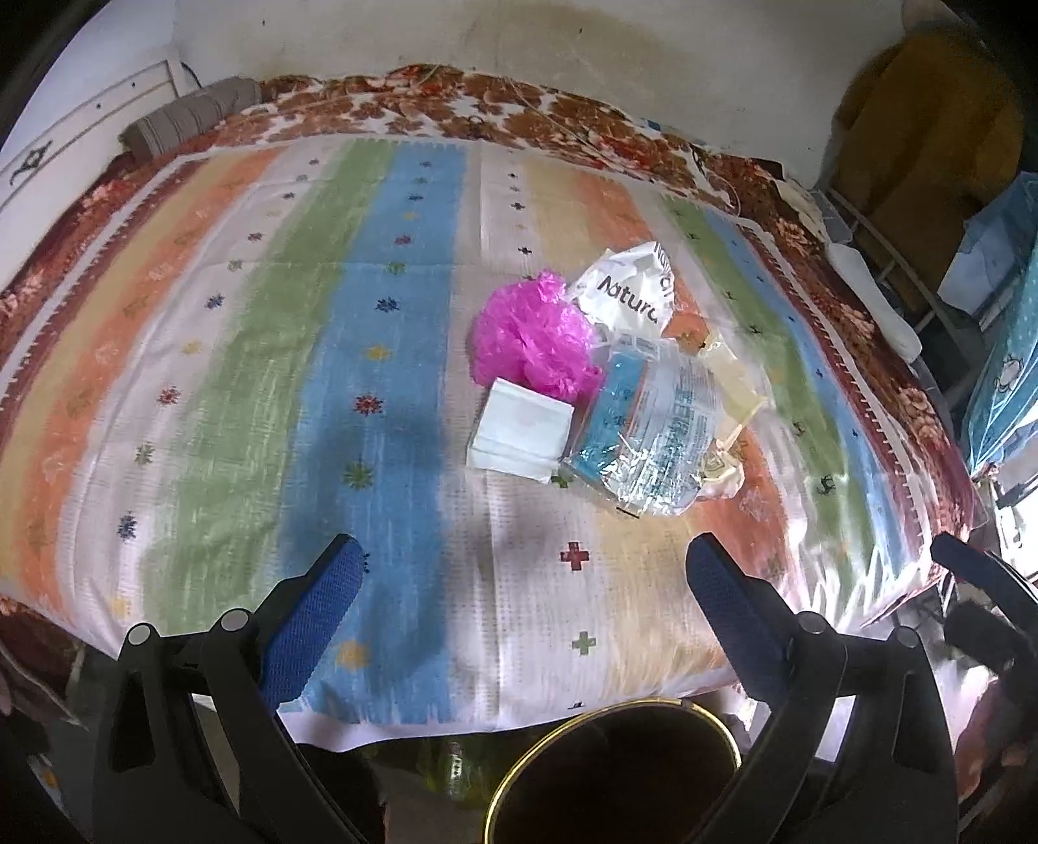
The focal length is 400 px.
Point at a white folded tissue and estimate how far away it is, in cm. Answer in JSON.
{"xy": [519, 432], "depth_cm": 28.2}
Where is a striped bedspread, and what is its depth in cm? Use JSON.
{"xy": [260, 338], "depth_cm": 29.4}
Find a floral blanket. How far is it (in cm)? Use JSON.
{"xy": [519, 117], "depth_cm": 73.1}
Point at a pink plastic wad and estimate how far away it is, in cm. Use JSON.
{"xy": [529, 341], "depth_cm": 29.4}
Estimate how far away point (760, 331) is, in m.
0.505
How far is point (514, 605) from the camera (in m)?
0.234
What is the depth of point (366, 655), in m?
0.198
